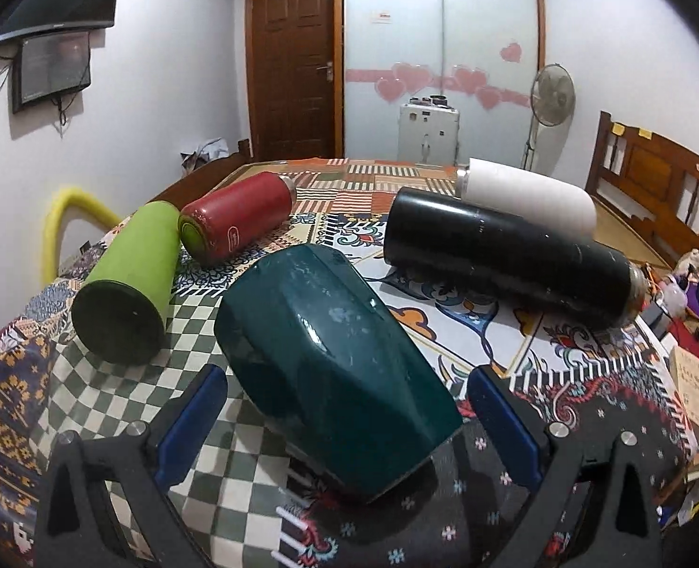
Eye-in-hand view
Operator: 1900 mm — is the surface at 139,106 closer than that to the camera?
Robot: Yep
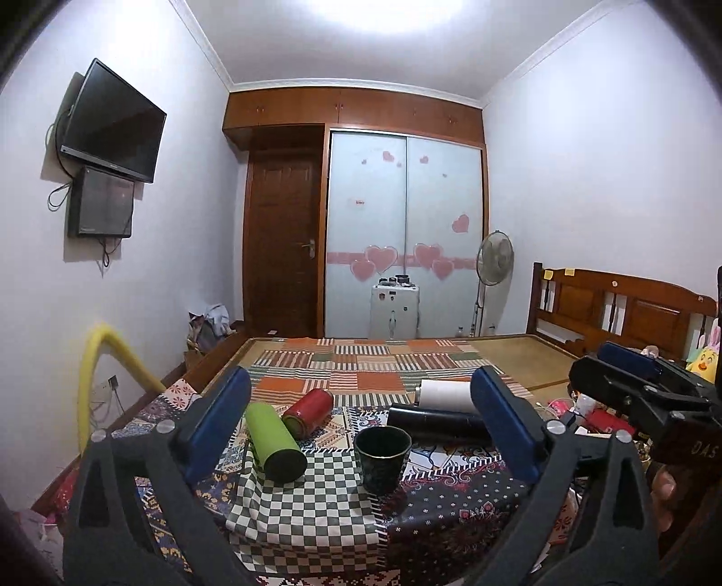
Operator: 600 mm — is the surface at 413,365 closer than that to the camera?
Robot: Nope
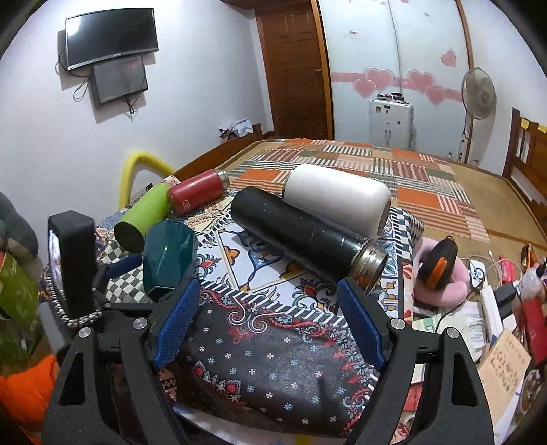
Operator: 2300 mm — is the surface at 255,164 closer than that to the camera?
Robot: Yep
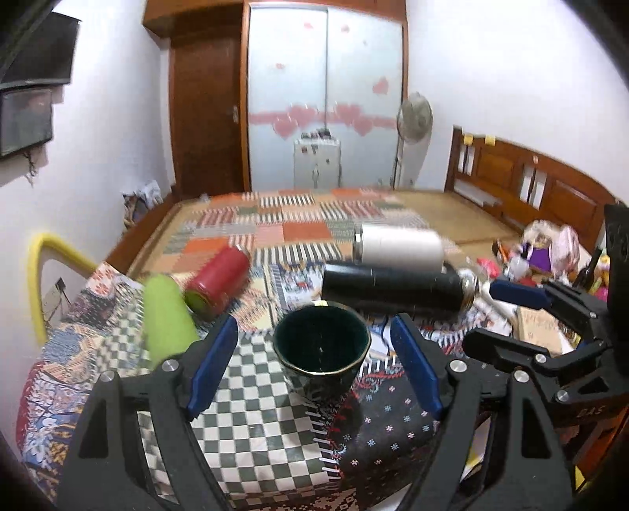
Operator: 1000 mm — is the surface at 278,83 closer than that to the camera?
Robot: Nope
